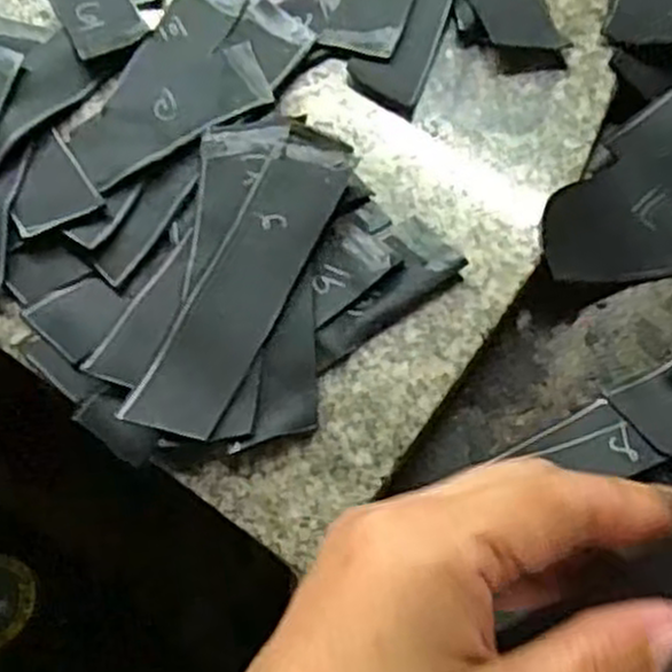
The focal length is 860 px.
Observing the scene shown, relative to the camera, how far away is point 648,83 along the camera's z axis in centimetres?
33.6

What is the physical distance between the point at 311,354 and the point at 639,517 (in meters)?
0.14

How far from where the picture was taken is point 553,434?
301 millimetres

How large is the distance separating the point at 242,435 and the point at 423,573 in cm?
12.8

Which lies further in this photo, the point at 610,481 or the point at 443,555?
the point at 610,481

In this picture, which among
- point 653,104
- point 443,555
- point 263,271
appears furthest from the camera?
point 653,104

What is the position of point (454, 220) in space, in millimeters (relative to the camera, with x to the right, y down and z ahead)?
(43, -42, 314)

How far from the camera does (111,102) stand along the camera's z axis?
33.6 cm

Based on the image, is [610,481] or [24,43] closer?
[610,481]

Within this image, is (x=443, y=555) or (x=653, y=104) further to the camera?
(x=653, y=104)

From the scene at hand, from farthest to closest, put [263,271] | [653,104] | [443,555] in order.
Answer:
[653,104], [263,271], [443,555]

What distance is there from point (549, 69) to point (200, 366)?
0.18m

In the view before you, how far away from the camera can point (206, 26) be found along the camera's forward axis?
1.139 ft

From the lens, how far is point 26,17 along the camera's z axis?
0.36 metres

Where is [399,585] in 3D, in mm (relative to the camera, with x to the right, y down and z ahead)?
(12, 48, 164)

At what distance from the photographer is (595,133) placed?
323 mm

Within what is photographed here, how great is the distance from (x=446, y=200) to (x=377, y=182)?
0.086ft

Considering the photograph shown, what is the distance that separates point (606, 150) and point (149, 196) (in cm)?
17.2

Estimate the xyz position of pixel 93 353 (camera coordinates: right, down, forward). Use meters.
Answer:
(-0.082, 0.006, 0.297)

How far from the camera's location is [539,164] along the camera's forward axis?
319mm

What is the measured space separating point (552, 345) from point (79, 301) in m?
0.17

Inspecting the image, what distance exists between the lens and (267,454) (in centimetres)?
28.9

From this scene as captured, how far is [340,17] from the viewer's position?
1.134 ft
